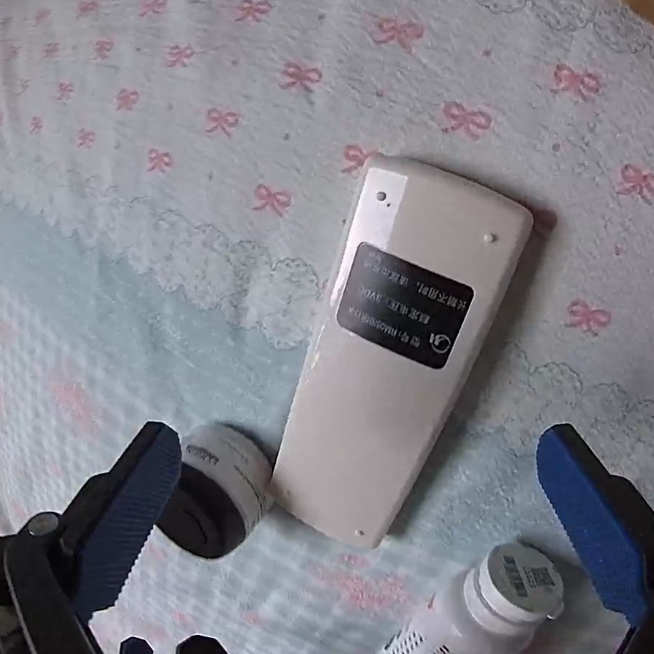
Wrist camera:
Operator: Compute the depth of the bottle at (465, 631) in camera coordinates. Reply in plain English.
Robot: About 5.4 in.
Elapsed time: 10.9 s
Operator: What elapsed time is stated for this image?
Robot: 10.9 s
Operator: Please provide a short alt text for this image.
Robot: An open gripper above a face-down white remote control and two small containers on a patterned cloth.
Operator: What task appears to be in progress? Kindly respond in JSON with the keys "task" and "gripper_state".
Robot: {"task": "possibly approaching the objects on the cloth to pick one up", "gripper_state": "open"}
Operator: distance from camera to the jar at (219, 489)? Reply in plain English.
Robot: Roughly 6.6 in.
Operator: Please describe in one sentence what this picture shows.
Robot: A white remote control lies face down on a pastel cloth patterned with pink bows, beside a small container with a black lid and a white bottle, with the blue-padded jaws of a gripper in the foreground.
